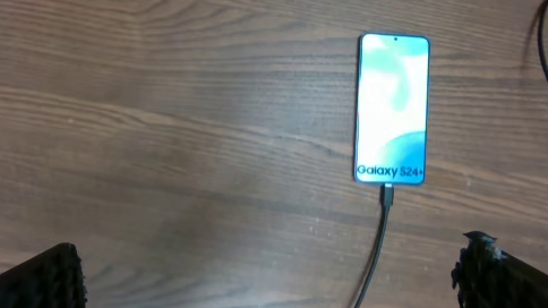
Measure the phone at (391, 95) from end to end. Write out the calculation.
Actual span ≈ 15.5 cm
Edges: (389, 183), (394, 34)
Span in pixels = √((394 − 389)² + (183 − 34)²) = 149 px
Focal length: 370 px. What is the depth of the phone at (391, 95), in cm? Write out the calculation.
Distance from the camera = focal length × actual span / span in pixels = 370 × 15.5 / 149 = 38.5 cm
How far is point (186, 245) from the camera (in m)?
0.376
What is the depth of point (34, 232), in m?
0.367
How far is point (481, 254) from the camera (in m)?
0.085
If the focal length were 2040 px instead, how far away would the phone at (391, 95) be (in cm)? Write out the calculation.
Distance from the camera = focal length × actual span / span in pixels = 2040 × 15.5 / 149 = 212.2 cm
